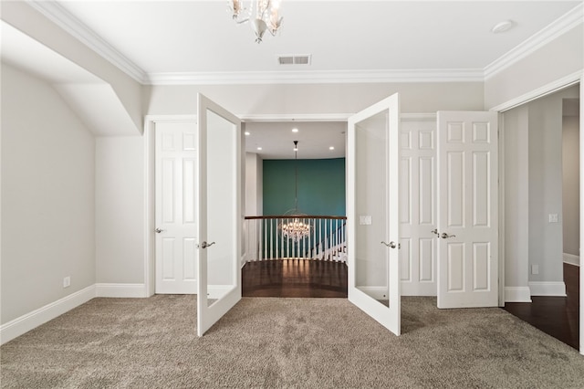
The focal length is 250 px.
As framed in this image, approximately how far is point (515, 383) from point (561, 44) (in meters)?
2.97

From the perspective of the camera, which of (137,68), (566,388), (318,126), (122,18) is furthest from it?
(318,126)

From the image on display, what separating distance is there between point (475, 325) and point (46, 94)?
17.0 ft

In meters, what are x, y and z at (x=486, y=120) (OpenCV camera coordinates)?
(2.37, -0.89, 3.08)

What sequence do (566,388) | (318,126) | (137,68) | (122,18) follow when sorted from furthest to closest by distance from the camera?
(318,126), (137,68), (122,18), (566,388)

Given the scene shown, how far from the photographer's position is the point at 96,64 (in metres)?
2.69

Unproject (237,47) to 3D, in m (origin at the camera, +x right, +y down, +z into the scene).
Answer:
(-0.59, -1.59, 2.74)

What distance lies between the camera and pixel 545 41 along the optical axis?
250 cm

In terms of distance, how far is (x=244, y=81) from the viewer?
338 cm

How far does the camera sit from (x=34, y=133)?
2.61m

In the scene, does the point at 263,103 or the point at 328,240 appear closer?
the point at 263,103

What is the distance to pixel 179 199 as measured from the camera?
3496 mm

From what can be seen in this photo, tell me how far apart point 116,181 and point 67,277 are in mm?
1261

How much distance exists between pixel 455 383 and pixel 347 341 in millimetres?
849

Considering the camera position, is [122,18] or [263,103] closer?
[122,18]

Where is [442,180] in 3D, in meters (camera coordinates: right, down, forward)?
(1.81, -0.17, 3.06)

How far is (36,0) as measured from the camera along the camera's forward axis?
2018mm

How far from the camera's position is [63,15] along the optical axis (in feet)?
7.34

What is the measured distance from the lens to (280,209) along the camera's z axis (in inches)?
381

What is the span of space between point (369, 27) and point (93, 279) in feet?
14.6

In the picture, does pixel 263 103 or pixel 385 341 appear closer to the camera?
pixel 385 341

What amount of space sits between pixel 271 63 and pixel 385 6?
4.61 ft

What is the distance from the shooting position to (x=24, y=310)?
2.52 meters
